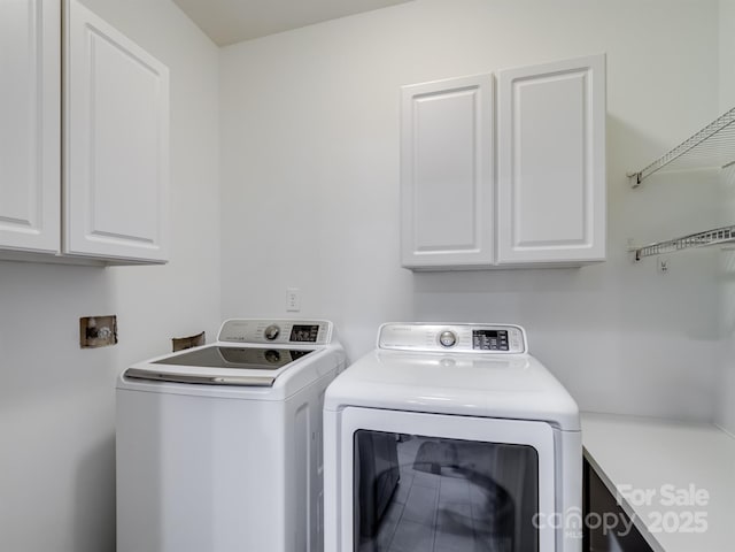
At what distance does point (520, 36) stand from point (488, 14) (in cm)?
20

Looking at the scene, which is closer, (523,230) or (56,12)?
(56,12)

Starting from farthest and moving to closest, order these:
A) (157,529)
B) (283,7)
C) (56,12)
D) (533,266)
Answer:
(283,7), (533,266), (157,529), (56,12)

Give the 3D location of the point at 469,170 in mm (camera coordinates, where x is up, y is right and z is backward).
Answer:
(436, 422, -1503)

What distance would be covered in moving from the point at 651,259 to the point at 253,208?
2.02 m

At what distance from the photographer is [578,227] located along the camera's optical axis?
1.38 metres

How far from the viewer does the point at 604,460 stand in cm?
119

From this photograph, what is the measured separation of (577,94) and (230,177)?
5.98 ft

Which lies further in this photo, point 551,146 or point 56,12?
point 551,146

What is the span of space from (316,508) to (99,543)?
2.96ft

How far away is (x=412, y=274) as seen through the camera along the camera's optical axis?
6.16ft

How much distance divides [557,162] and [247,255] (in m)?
1.66

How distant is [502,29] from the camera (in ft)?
5.74

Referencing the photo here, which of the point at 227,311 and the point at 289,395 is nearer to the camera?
the point at 289,395

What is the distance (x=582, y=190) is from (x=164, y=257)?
1.63 meters

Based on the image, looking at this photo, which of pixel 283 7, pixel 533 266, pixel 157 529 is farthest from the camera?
pixel 283 7

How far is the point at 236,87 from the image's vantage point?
2.19m

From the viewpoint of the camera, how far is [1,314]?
1169 mm

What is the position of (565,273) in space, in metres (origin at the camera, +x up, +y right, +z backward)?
(0.01, 0.92, -1.68)

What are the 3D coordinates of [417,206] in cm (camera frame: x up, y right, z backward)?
(30, 22, -157)

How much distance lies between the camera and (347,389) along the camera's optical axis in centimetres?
110

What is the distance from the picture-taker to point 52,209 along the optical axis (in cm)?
101

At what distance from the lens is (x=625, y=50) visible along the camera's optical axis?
160cm
